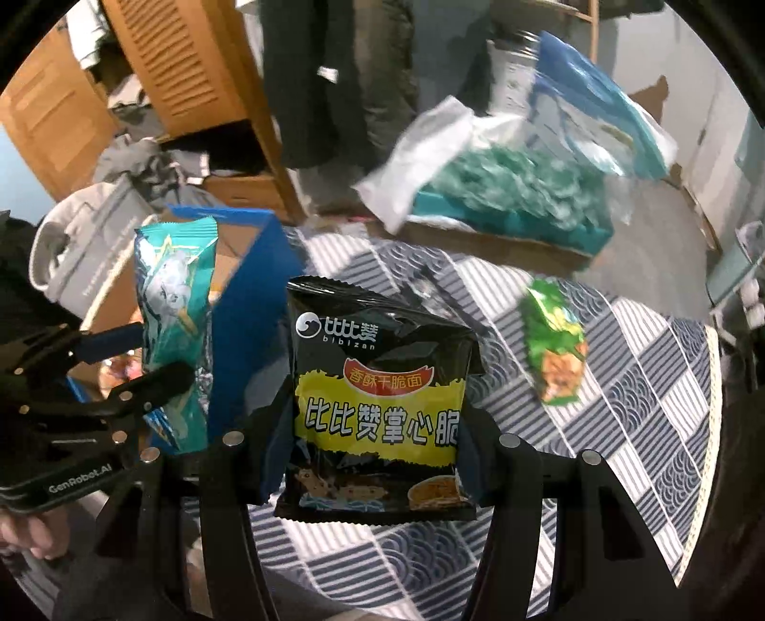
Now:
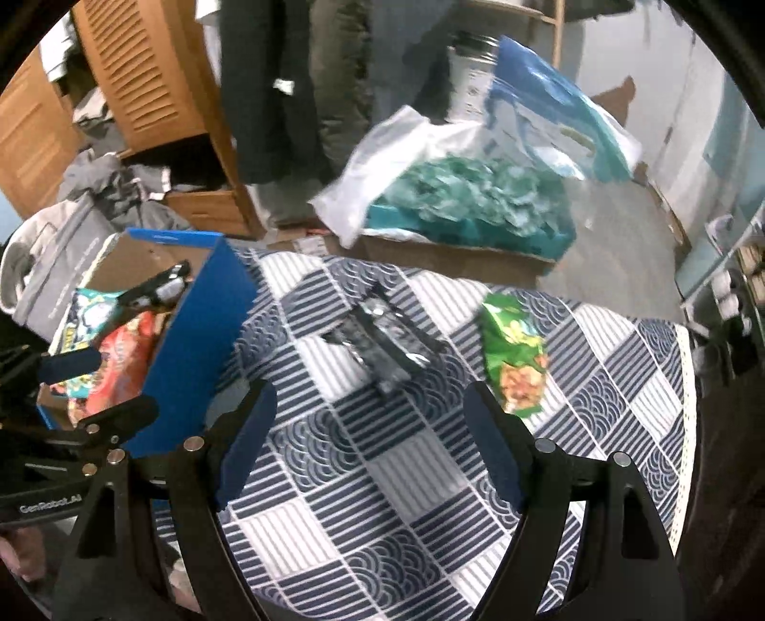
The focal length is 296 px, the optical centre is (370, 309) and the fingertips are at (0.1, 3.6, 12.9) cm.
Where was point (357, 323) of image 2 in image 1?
[406, 303]
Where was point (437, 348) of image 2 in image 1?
[482, 333]
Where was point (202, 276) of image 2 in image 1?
[250, 254]
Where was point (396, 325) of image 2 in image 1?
[443, 307]
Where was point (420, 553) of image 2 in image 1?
[452, 538]
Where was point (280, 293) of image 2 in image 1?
[327, 272]
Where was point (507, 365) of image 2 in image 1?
[549, 352]
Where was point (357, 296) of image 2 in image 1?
[405, 278]
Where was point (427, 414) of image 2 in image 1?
[469, 398]
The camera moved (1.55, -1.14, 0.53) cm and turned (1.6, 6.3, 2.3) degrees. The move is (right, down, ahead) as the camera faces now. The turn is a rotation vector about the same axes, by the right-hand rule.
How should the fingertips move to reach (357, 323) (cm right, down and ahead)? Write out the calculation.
Same point in image 1: (406, 303)
Lens distortion: small
Corrected for the turn = (406, 303) rotated by (-1.6, -6.3, -2.3) degrees = (373, 311)
Disparity in x = 373 − 357 = 16 px
Pixels from centre = 373 − 370 = 3 px
Depth = (focal length × move right − pixels from centre × move ahead) ÷ disparity = (296 × 1.55 − 3 × 0.53) ÷ 16 = (458.8 − 1.59) ÷ 16 = 457.21 ÷ 16 = 28.6 cm
Right of the camera = (x − centre x) × depth ÷ focal length = (357 − 370) × 28.6 ÷ 296 = -1.3 cm
Down from the camera = (y − centre y) × depth ÷ focal length = (323 − 309) × 28.6 ÷ 296 = 1.4 cm
Offset = (right, down, depth) − fingertips = (-1.3, 1.4, 28.6) − (0.1, 3.6, 12.9) = (-1.4, -2.2, 15.7) cm
Between the fingers? no
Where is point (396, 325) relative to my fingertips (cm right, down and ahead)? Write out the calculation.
Same point in image 1: (443, 307)
Lens distortion: too large to triangulate
Depth ≈ 29.8 cm
Right of the camera = (x − centre x) × depth ÷ focal length = (396 − 370) × 29.8 ÷ 296 = 2.6 cm
Down from the camera = (y − centre y) × depth ÷ focal length = (325 − 309) × 29.8 ÷ 296 = 1.6 cm
Offset = (right, down, depth) − fingertips = (2.6, 1.6, 29.8) − (0.1, 3.6, 12.9) = (2.5, -2.0, 16.9) cm
Between the fingers? no
